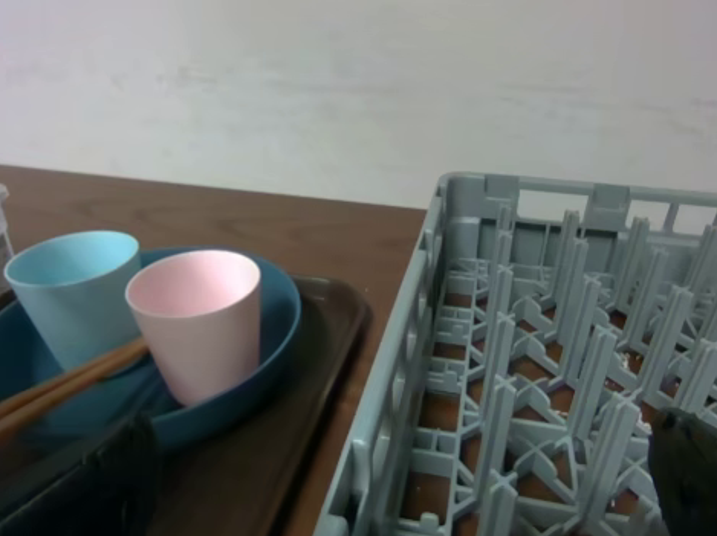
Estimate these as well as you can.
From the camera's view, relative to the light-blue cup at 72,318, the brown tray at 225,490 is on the right.
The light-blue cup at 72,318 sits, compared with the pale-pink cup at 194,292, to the left in the photo.
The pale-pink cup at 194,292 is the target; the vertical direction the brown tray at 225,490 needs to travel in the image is up.
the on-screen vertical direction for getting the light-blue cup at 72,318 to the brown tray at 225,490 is down
